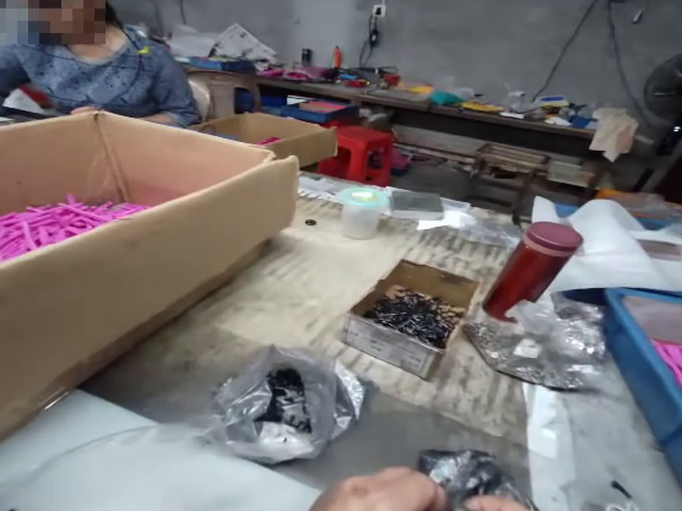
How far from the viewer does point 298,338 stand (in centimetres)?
49.9

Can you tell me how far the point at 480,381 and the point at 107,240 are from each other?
0.42 metres

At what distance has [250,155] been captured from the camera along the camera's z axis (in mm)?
504

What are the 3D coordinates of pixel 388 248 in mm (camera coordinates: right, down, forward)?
(86, -21, 690)

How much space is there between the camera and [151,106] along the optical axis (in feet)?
3.97

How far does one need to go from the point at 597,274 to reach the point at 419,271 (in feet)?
0.94

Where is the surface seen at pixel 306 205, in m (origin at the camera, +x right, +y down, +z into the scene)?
(-0.075, -0.147, 0.818)

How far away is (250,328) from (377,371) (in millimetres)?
171

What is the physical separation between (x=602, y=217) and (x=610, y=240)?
0.07 metres

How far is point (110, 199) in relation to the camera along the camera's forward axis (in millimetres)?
673

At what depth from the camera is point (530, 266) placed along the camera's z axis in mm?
463

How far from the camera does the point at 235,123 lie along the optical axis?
4.826 ft

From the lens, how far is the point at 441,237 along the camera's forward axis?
2.401 feet

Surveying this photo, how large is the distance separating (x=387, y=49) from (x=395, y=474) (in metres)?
3.23

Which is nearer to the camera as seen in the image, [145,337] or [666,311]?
[145,337]

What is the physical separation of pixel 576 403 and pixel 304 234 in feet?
1.63

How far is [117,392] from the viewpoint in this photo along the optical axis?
42.3cm

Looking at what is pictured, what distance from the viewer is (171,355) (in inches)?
18.32

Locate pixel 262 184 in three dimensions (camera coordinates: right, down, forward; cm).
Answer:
(-8.9, -10.9, 43.0)
